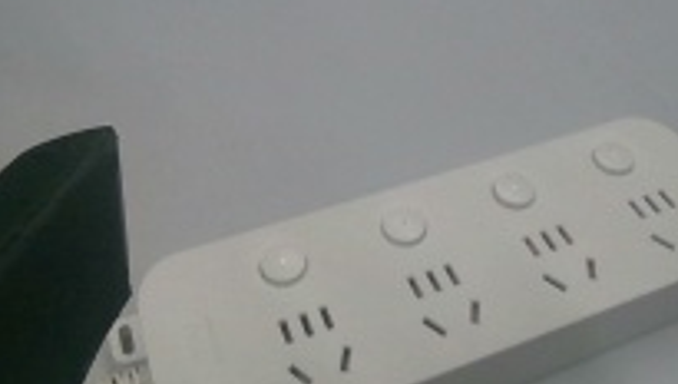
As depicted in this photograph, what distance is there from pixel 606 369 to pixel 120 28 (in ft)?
0.873

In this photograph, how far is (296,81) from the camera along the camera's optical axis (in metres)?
0.333

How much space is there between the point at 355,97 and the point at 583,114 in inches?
4.07

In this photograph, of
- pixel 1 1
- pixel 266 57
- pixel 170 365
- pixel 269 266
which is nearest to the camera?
pixel 170 365

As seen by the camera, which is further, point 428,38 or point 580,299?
point 428,38

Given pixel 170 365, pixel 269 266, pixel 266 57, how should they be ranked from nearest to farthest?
pixel 170 365
pixel 269 266
pixel 266 57

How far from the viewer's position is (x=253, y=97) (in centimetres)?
32.6

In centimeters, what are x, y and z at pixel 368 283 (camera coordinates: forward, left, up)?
(22.7, -0.9, -2.8)

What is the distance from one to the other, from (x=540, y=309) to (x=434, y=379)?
4.0cm

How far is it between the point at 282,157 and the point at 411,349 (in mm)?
116

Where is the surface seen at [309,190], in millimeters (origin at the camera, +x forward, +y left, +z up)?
(292, 12, 1)

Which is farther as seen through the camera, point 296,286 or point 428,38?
point 428,38

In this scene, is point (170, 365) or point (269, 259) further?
point (269, 259)

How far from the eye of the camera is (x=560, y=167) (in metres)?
0.260

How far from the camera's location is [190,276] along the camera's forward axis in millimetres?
227

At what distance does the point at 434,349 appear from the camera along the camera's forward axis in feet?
0.702

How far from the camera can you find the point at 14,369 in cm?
6.8

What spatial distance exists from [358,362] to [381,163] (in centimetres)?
11.1

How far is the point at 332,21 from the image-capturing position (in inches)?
14.32

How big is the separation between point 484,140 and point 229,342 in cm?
15.3

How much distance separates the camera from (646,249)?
238mm

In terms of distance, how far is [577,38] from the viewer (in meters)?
0.359

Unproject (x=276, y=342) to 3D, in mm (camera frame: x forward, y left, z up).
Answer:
(214, 18, -43)
